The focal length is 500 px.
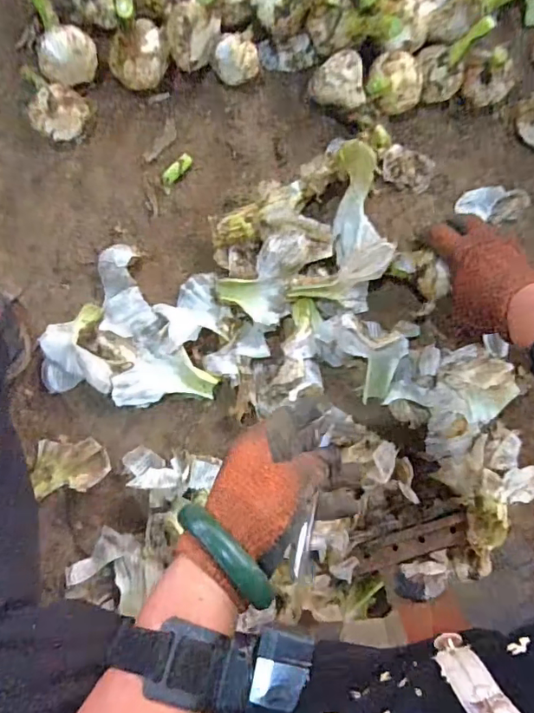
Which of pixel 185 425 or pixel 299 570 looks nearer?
pixel 299 570

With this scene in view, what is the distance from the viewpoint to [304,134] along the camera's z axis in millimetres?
506

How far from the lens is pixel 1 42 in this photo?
49.6 centimetres

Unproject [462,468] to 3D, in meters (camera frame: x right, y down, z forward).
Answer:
(0.202, 0.116, 0.519)

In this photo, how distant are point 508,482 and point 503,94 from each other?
0.375m

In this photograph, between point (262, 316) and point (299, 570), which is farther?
point (262, 316)

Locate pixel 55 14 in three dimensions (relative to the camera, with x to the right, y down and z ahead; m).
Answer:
(-0.201, -0.324, 0.476)

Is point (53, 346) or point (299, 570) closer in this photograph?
point (299, 570)

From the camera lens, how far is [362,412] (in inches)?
20.78

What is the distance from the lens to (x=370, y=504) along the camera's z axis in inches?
20.92

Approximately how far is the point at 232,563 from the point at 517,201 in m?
0.449

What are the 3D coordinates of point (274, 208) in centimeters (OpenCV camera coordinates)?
(0.7, -13.9, 47.4)

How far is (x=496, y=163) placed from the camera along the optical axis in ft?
1.684

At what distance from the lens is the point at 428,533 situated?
0.524 m

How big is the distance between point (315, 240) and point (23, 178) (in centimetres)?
30.4

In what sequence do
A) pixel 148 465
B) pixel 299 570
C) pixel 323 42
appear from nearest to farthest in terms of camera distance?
pixel 299 570 < pixel 323 42 < pixel 148 465

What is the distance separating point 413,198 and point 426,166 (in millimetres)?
32

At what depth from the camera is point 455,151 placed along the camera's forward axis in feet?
1.674

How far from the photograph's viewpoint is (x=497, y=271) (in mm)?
413

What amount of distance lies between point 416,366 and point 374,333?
5.8 centimetres

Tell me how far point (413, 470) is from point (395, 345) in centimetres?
13.4

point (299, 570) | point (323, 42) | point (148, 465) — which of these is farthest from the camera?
point (148, 465)

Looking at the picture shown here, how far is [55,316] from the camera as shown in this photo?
1.733 ft
